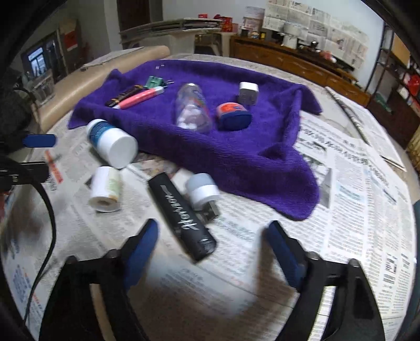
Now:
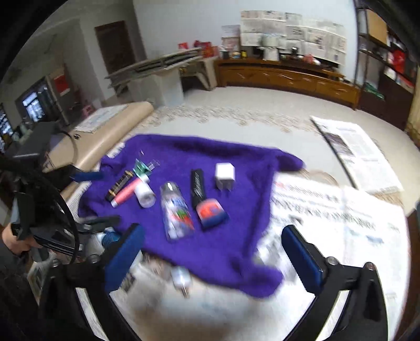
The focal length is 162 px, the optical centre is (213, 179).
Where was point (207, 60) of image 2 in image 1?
[225, 34]
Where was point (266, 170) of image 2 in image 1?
[291, 96]
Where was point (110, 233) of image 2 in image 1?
[103, 123]
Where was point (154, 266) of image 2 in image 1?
[150, 167]
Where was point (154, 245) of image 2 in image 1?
[162, 123]
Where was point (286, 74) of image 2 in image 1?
[300, 63]
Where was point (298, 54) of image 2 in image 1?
[317, 48]
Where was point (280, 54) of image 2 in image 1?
[299, 44]
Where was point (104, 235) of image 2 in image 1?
[95, 124]
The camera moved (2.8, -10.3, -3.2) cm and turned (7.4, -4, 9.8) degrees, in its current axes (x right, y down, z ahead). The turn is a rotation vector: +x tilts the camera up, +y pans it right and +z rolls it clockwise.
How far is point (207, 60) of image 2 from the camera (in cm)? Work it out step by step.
In image 1: (225, 34)
Lens distortion: too large to triangulate
Depth ~ 157.0 cm
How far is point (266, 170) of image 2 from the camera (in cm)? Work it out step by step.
In image 1: (291, 96)
Lens distortion: too large to triangulate
Depth ~ 24.1 cm
